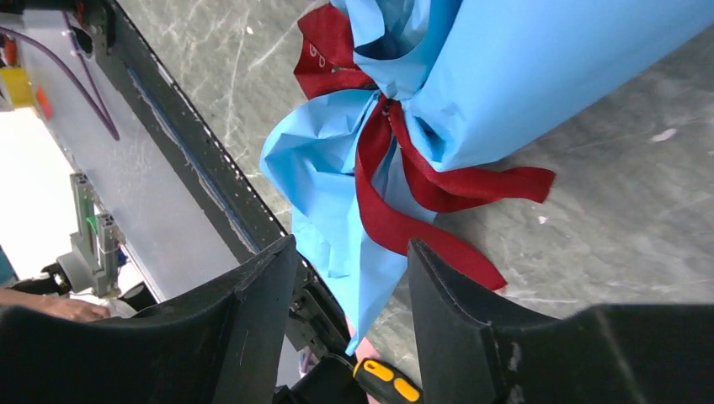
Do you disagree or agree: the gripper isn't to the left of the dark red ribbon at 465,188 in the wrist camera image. Disagree.
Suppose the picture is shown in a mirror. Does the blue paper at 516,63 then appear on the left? Yes.
